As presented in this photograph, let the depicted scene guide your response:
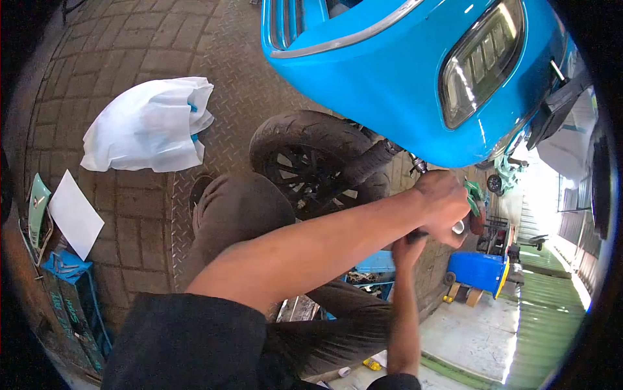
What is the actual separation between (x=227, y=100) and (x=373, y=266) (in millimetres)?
928

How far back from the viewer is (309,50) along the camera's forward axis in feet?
0.625

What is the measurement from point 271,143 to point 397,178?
368mm

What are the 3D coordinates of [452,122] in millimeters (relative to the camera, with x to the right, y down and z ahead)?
(144, -64, 145)

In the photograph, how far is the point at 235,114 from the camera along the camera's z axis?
64.3 cm

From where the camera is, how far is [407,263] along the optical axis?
0.387 metres

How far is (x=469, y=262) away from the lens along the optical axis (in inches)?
62.07

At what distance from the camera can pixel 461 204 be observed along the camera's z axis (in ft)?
0.805

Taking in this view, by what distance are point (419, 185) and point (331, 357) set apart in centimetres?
46.4

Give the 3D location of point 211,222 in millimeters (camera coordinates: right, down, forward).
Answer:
(-114, 40, 226)

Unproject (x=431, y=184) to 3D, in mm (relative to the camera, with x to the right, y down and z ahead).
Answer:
(192, -9, 258)

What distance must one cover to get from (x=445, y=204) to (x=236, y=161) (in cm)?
63.2

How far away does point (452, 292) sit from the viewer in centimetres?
158.2

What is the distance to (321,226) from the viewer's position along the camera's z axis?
0.651 ft

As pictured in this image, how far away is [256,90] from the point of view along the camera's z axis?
2.190 ft

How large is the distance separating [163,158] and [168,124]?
0.363 ft

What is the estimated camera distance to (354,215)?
0.214 metres
